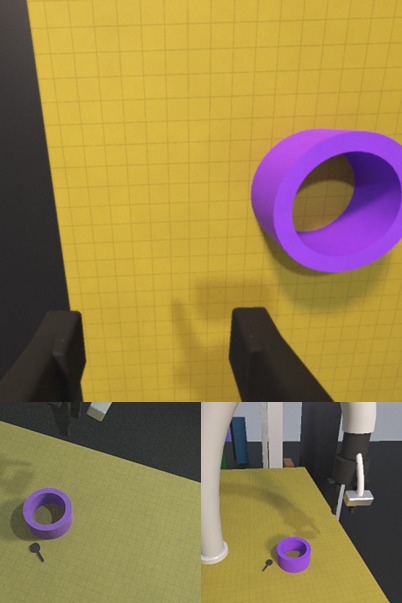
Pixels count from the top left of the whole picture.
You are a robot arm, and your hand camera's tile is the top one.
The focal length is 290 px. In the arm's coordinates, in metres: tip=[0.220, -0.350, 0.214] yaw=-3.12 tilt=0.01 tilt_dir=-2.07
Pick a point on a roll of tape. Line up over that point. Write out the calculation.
Roll of tape: pixel (367, 207)
Going straight down, the gripper lands at: (154, 193)
Error right in the picture ≈ 0.170 m
Error up in the picture ≈ -0.010 m
Picture right, in the arm's axes = (cos(yaw), sin(yaw)) = (cos(-3.12), sin(-3.12)) = (-1.000, -0.022)
Picture up, in the arm's axes = (-sin(yaw), cos(yaw)) = (0.022, -1.000)
Move = error right × picture right + error up × picture up = 0.170 × (-1.000, -0.022) + (-0.010) × (0.022, -1.000) = (-0.170, 0.006) m
Target = tip + move = (0.220, -0.350) + (-0.170, 0.006) = (0.050, -0.344) m
Length of the move = √((-0.170)² + 0.006²) = 0.170 m
Lined up already (within 0.02 m)? 0.170 ≥ 0.02, so no
